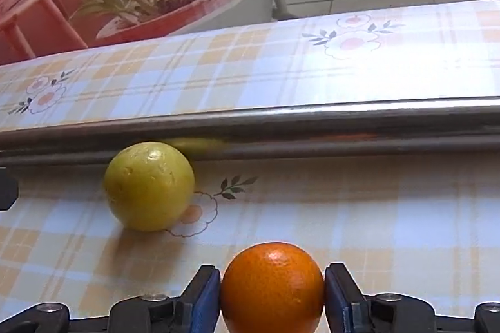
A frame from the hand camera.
<question>From the camera's point of view, is the yellow-green fruit at column 149, row 182 or the small orange at column 270, row 293 farther away?</question>
<answer>the yellow-green fruit</answer>
<question>Hey, how wide's the yellow-green fruit at column 149, row 182? A rough figure will do.</question>
<answer>45 millimeters</answer>
